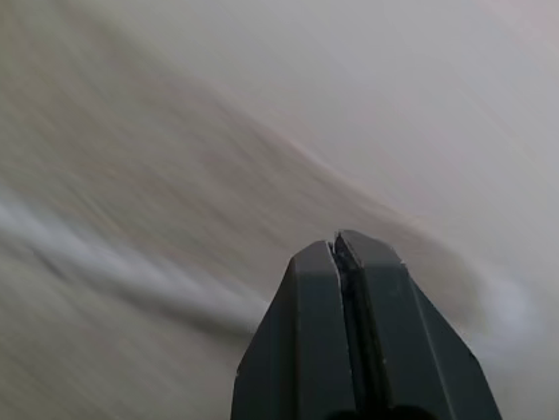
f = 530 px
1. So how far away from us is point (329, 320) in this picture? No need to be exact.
7 cm
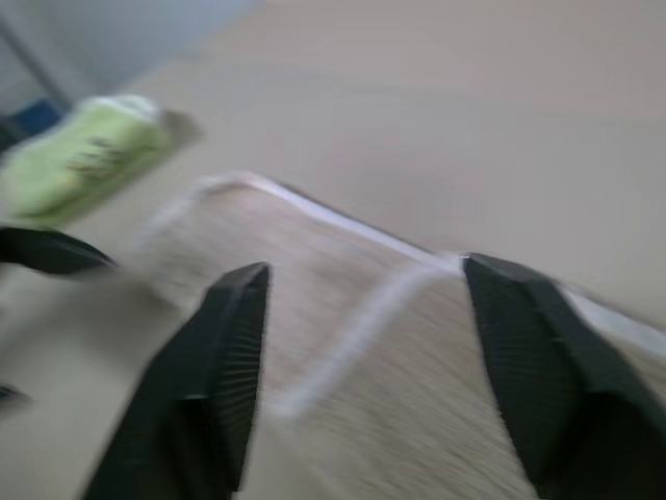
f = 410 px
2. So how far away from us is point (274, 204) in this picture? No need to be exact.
28 cm
